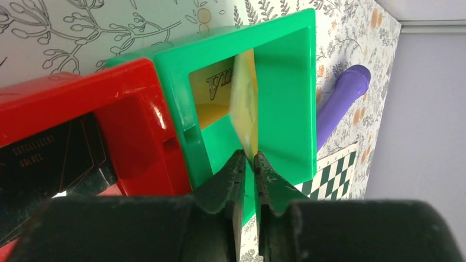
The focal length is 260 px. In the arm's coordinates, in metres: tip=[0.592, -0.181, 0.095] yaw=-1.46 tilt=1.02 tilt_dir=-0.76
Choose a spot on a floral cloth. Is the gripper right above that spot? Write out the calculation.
Floral cloth: pixel (75, 20)
Spot straight below the gripper: (172, 129)
Offset right in the picture ≈ -0.053 m
Offset up in the picture ≈ 0.074 m
Picture right, in the arm's axes = (cos(yaw), sin(yaw)) = (cos(-1.46), sin(-1.46)) = (0.111, -0.994)
Picture up, in the arm's axes = (-sin(yaw), cos(yaw)) = (0.994, 0.111)
Move = offset right × picture right + offset up × picture up = -0.053 × (0.111, -0.994) + 0.074 × (0.994, 0.111) = (0.068, 0.061) m
Target = tip + move = (0.592, -0.181) + (0.068, 0.061) = (0.660, -0.120) m
Distance to move = √(0.068² + 0.061²) = 0.091 m
Lined up (within 0.02 m)? 0.091 ≥ 0.02, so no
